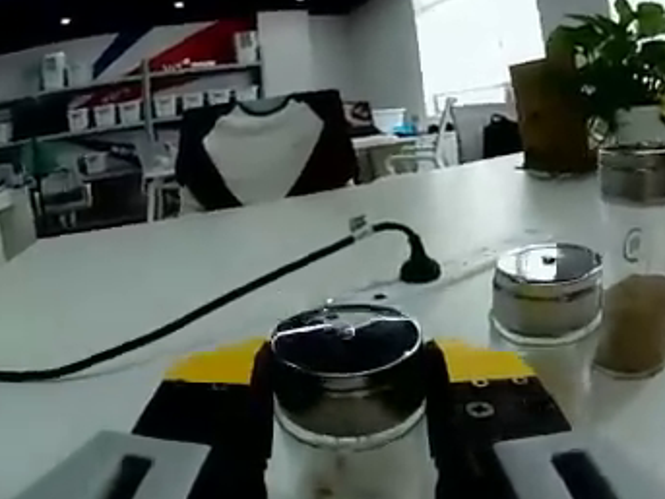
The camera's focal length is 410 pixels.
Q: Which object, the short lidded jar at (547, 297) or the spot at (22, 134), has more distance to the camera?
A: The spot at (22, 134).
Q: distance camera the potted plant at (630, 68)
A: 58.7 cm.
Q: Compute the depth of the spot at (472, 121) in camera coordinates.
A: 156.5 cm.
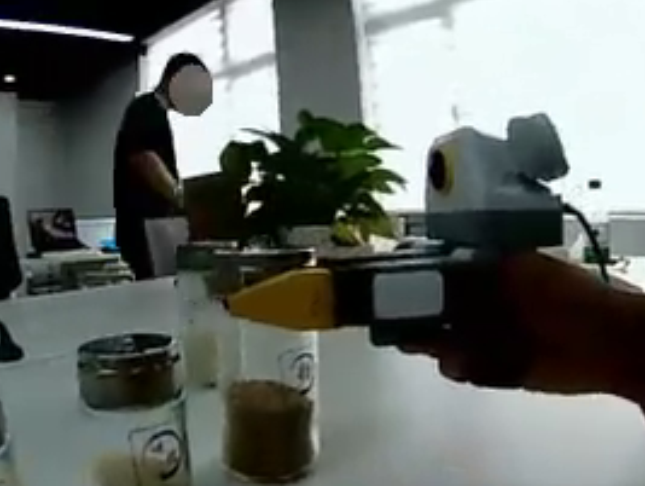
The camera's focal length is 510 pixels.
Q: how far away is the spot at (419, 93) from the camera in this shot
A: 261.4 cm.
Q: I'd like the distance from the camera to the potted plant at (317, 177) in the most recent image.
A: 97.2 cm.
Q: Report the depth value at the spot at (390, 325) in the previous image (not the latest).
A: 12.2 cm.
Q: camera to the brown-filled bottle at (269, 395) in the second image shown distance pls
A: 24.4 cm.
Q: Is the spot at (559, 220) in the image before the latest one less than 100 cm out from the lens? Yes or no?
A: Yes.
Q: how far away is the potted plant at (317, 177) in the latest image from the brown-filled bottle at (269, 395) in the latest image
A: 75.6 cm.
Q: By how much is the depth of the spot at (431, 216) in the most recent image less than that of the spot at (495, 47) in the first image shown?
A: 257.1 cm.
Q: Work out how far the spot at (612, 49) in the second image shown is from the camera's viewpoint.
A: 195.0 cm.
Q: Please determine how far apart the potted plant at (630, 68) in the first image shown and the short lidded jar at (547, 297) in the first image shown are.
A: 77.4 cm.
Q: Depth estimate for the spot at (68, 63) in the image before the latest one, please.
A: 376.1 cm.
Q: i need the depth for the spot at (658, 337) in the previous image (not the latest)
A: 16.3 cm.
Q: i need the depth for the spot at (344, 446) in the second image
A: 29.4 cm.
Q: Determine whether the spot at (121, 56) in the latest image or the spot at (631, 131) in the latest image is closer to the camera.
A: The spot at (631, 131) in the latest image.
